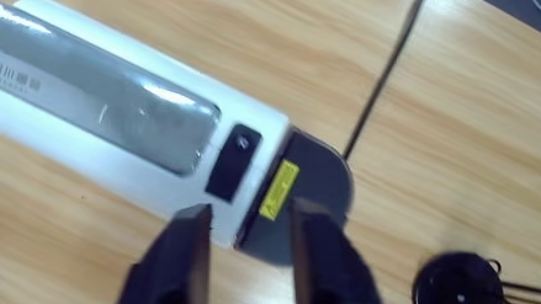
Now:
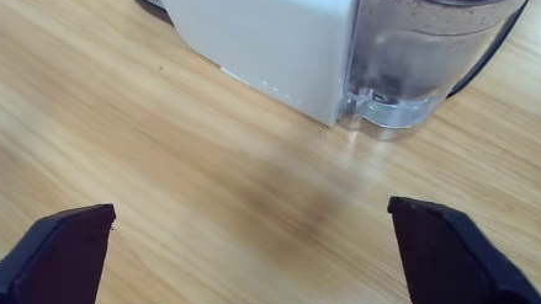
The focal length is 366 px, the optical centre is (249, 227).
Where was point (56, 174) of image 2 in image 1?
[3, 298]
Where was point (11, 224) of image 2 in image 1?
out of view
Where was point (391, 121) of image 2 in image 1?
hidden
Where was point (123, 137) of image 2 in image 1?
[60, 261]
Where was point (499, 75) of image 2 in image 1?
hidden
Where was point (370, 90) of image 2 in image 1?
hidden
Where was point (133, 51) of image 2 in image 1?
[55, 182]
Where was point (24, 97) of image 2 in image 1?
out of view
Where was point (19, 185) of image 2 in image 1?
out of view
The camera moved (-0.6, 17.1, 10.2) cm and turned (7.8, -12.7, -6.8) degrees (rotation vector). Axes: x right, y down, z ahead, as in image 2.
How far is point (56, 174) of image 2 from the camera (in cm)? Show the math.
In image 1: (3, 298)
Lens distortion: small
Without the rotation = (3, 298) rotated by (-7.8, 12.7, 6.8) degrees = (93, 317)
Disparity in y = 317 - 174 = 143 px
Pixels from centre = 317 - 227 = 90 px
Depth = (focal length * move down - pixels from centre * move ahead) / disparity = (366 * 17.1 - 90 * 10.2) / 143 = (6258.6 - 918) / 143 = 5340.6 / 143 = 37.3 cm
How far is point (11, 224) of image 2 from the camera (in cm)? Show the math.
In image 1: out of view, so can't triangulate
Depth: about 36.9 cm
